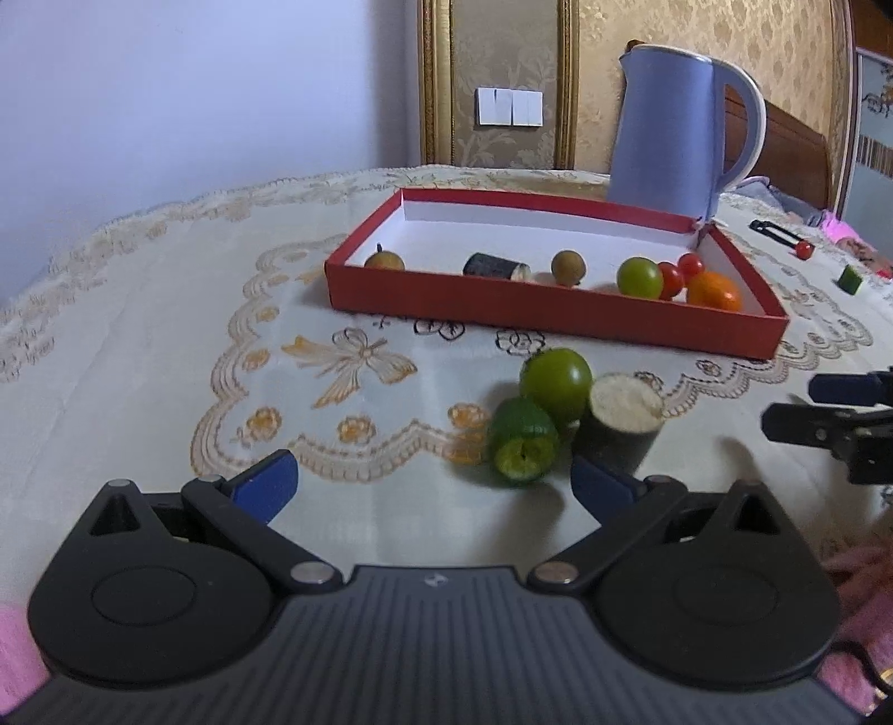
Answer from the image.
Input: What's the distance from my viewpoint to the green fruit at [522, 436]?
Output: approx. 14.8 centimetres
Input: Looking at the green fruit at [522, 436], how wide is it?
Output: approx. 3.0 centimetres
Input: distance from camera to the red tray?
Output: approx. 38.3 centimetres
